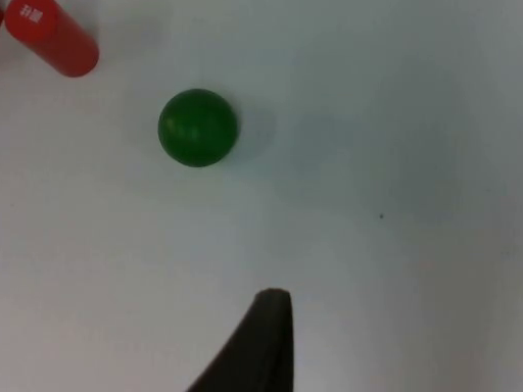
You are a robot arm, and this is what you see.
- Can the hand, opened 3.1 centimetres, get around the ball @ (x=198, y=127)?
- nope
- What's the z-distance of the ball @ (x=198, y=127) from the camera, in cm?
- 33.9 centimetres
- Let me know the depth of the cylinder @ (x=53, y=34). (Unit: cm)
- 33.3 centimetres
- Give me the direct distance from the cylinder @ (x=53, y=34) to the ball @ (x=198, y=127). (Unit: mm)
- 90 millimetres
